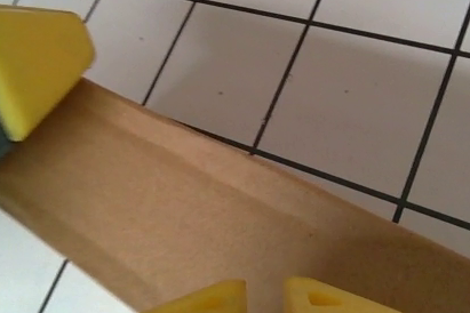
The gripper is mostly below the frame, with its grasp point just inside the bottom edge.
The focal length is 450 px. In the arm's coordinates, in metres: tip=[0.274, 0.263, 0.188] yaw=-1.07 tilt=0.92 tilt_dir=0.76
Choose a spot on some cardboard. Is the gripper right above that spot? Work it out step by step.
Cardboard: pixel (161, 210)
Where the gripper would land: (282, 305)
Offset right in the picture ≈ -0.033 m
Offset up in the picture ≈ 0.026 m
Picture right, in the arm's axes = (cos(yaw), sin(yaw)) = (cos(-1.07), sin(-1.07)) = (0.480, -0.877)
Picture up, in the arm's axes = (-sin(yaw), cos(yaw)) = (0.877, 0.480)
Move = offset right · picture right + offset up · picture up = -0.033 · (0.480, -0.877) + 0.026 · (0.877, 0.480) = (0.007, 0.041) m
New position = tip + move = (0.274, 0.263) + (0.007, 0.041) = (0.281, 0.304) m
Distance to move = √(0.007² + 0.041²) = 0.042 m
Lined up (within 0.02 m)? 0.042 ≥ 0.02, so no
